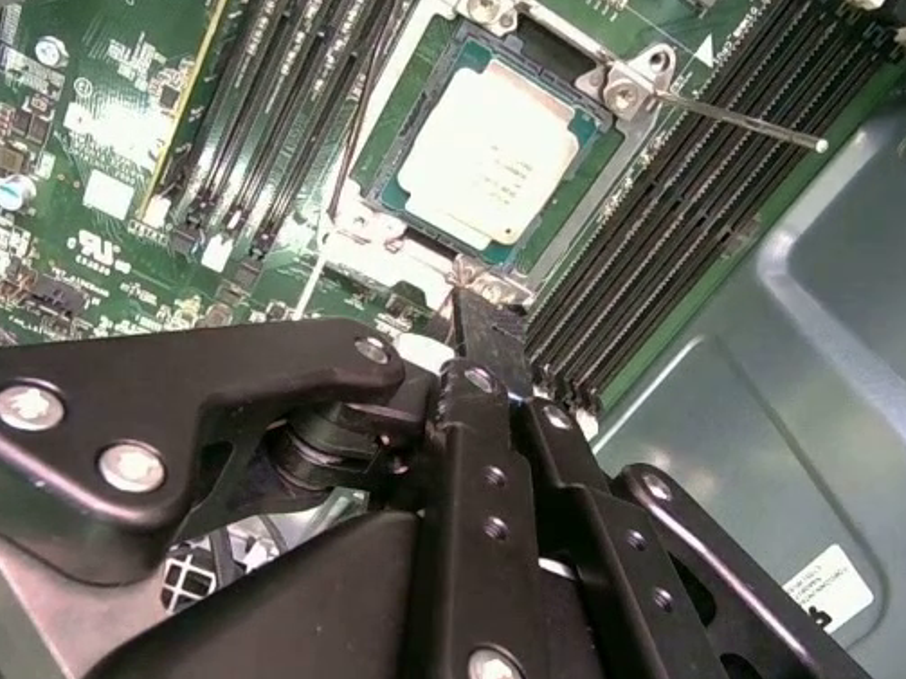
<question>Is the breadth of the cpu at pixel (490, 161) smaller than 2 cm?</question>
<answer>No</answer>
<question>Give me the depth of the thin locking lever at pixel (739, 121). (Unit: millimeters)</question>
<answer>160 mm</answer>
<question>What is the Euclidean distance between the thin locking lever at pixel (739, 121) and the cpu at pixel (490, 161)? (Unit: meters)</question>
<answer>0.069 m</answer>
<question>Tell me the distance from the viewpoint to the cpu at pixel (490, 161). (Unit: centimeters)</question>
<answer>20.6 cm</answer>
